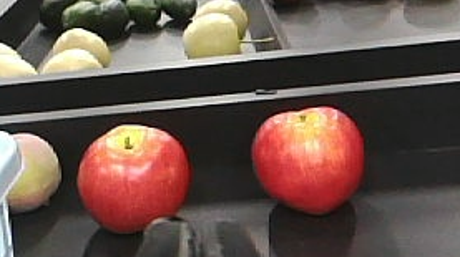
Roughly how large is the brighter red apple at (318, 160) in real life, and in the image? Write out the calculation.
True size ≈ 9.2 cm
Edge pixels: (257, 170), (363, 153)
Size in pixels = √((363 - 257)² + (170 - 153)²) = 107 px
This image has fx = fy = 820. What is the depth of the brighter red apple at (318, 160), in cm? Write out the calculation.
Distance = focal length · true size / size in pixels = 820 · 9.2 / 107 = 70.5 cm
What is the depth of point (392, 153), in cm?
81.0
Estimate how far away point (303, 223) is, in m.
0.702
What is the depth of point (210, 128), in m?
0.814
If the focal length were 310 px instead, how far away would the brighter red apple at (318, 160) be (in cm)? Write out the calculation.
Distance = focal length · true size / size in pixels = 310 · 9.2 / 107 = 26.7 cm
